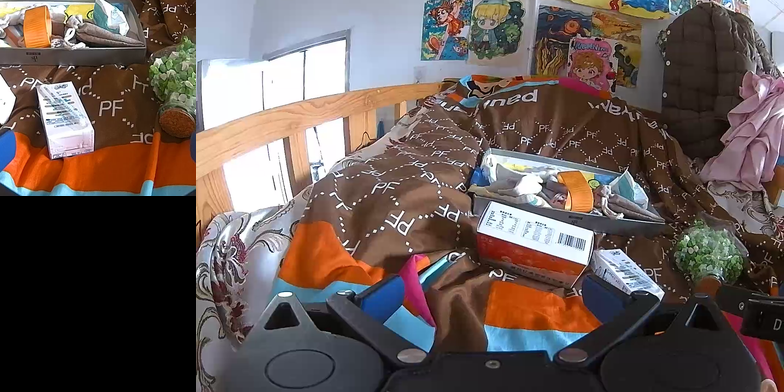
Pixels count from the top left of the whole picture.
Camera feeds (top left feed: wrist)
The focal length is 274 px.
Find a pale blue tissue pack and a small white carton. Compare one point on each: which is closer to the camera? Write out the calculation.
Pale blue tissue pack: at (111, 19), depth ≈ 46.3 cm
Small white carton: at (67, 119), depth ≈ 30.7 cm
Comparison: 30.7 < 46.3
Closer to the camera: small white carton
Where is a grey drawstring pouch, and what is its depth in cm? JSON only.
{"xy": [100, 34], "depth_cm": 44.3}
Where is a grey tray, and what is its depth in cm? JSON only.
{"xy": [45, 59], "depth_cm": 43.2}
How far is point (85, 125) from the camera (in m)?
0.30
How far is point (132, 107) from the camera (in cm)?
35.8
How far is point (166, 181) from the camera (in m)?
0.25
